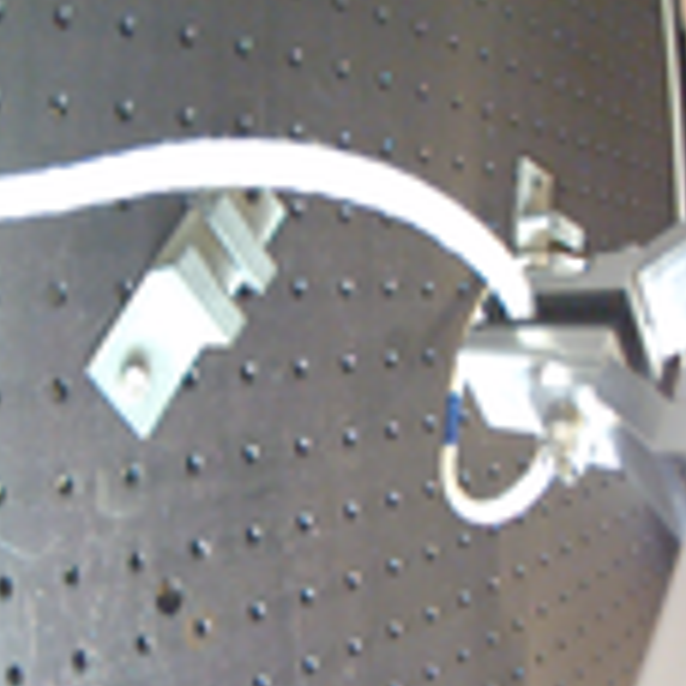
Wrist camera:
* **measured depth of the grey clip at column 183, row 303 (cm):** 21.7
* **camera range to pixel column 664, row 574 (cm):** 47.5
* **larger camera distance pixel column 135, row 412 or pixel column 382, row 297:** pixel column 382, row 297
